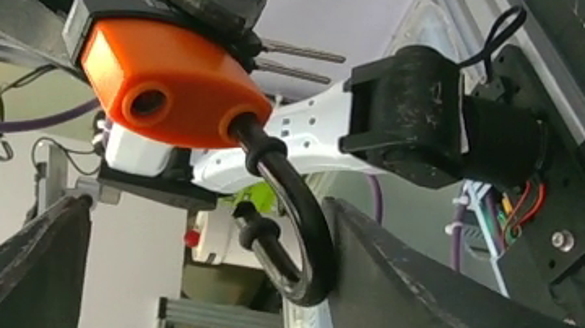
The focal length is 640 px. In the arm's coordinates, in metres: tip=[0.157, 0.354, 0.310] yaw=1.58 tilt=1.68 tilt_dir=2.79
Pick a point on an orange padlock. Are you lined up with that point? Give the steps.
Orange padlock: pixel (169, 85)
Spot straight below the gripper: right of the image
Error right in the image ≈ 0.025 m (as if seen from straight overhead; perspective puts the point's pixel left of the landing spot)
Error up in the image ≈ 0.003 m
Image right, in the arm's axes = (cos(yaw), sin(yaw)) = (cos(1.58), sin(1.58)) = (-0.009, 1.000)
Image up, in the arm's axes = (-sin(yaw), cos(yaw)) = (-1.000, -0.009)
Move = error right · image right + error up · image up = 0.025 · (-0.009, 1.000) + 0.003 · (-1.000, -0.009) = (-0.003, 0.025) m
Goal = tip + move = (0.157, 0.354) + (-0.003, 0.025) = (0.154, 0.379) m
Length of the move = √((-0.003)² + 0.025²) = 0.025 m
Lined up (within 0.02 m)? 0.025 ≥ 0.02, so no
